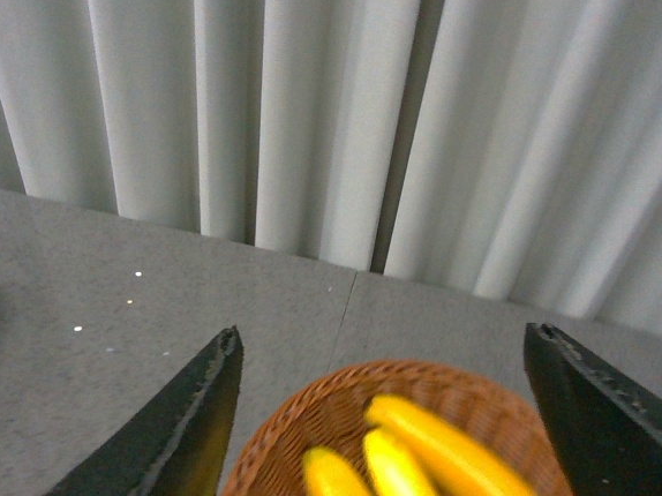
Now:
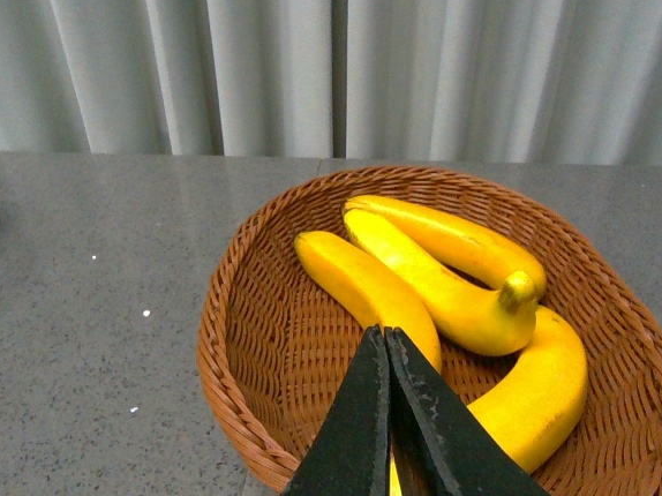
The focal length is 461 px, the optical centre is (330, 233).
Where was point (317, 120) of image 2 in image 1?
[360, 230]
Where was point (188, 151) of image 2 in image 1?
[217, 233]
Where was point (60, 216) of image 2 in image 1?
[66, 318]
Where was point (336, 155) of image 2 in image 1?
[373, 268]
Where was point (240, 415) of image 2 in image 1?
out of view
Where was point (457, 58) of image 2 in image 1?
[528, 202]
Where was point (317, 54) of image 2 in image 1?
[372, 168]
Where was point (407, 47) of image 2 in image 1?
[474, 174]
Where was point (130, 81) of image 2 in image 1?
[169, 153]
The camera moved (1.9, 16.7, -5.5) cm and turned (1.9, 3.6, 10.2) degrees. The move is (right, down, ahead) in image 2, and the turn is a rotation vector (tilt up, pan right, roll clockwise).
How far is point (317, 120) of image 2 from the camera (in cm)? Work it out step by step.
Same point in image 1: (360, 230)
Lens distortion: small
Without the rotation = (360, 230) rotated by (-1.9, -3.6, -10.2) degrees = (331, 243)
Parallax in y = 243 - 120 = 123 px
Pixels from centre = 243 - 233 = 10 px
Depth = (focal length * move down - pixels from centre * move ahead) / parallax = (461 * 16.7 - 10 * (-5.5)) / 123 = (7698.7 - (-55)) / 123 = 7753.7 / 123 = 63.0 cm
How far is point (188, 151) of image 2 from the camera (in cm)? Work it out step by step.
Same point in image 1: (217, 233)
Lens distortion: small
Without the rotation = (217, 233) rotated by (-1.9, -3.6, -10.2) degrees = (189, 271)
Parallax in y = 271 - 151 = 120 px
Pixels from centre = 271 - 233 = 38 px
Depth = (focal length * move down - pixels from centre * move ahead) / parallax = (461 * 16.7 - 38 * (-5.5)) / 120 = (7698.7 - (-209)) / 120 = 7907.7 / 120 = 65.9 cm
